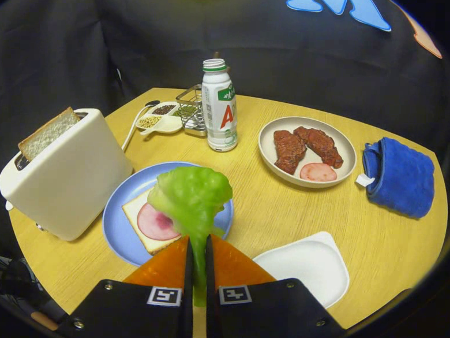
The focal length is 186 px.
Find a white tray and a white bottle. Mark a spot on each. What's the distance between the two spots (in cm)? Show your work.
White tray: pixel (307, 265), depth ≈ 16.6 cm
White bottle: pixel (219, 104), depth ≈ 30.5 cm
Difference across the image ≈ 28.1 cm
Depth difference = 30.5 - 16.6 = 13.9 cm
Total distance = √(difference across the image² + depth difference²) = √(28.1² + 13.9²) = 31.3 cm
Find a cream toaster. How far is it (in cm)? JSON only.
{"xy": [69, 175], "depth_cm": 22.4}
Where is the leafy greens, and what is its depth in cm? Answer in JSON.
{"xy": [190, 198], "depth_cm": 15.2}
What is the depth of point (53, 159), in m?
0.198
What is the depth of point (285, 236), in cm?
22.2
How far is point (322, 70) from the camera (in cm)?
42.8
